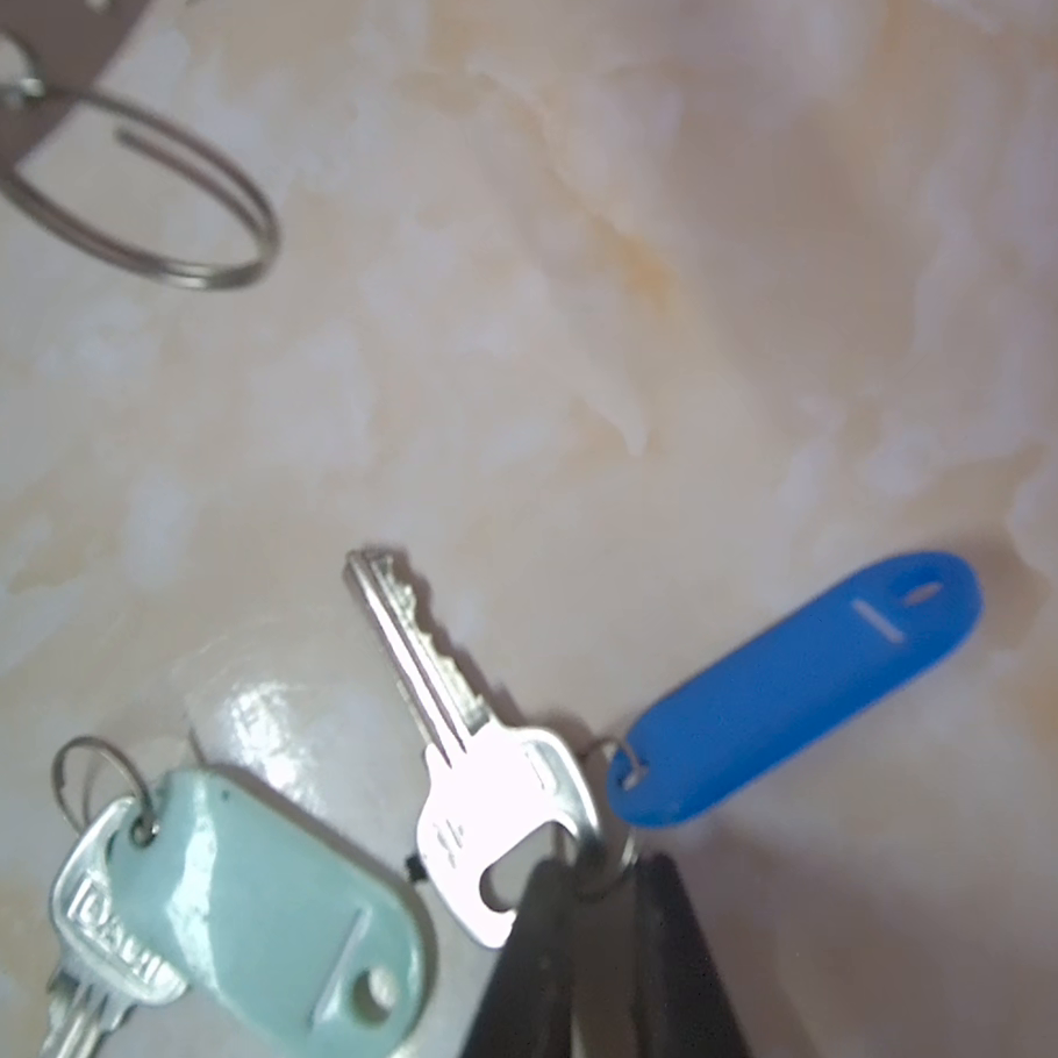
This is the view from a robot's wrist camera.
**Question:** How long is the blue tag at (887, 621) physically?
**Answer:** Approx. 5.4 centimetres

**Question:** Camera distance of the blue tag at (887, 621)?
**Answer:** Approx. 9.8 centimetres

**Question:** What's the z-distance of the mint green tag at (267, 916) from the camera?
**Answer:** Approx. 10.6 centimetres

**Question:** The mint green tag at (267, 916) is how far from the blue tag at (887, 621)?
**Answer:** Approx. 9.0 centimetres

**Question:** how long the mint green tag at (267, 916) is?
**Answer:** Approx. 4.3 centimetres

